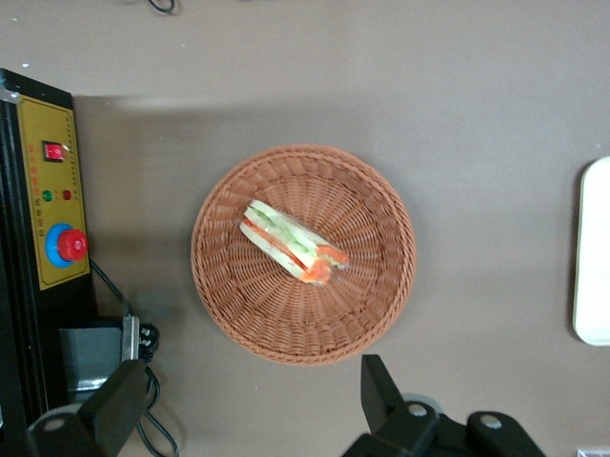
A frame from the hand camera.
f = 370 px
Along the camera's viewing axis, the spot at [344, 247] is 51.4 cm out.
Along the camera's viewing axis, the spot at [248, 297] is 53.5 cm out.
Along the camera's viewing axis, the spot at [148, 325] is 54.6 cm out.
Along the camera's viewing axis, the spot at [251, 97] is 51.1 cm out.
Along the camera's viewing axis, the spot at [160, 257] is 54.7 cm out.
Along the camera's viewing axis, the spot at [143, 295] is 55.6 cm out.
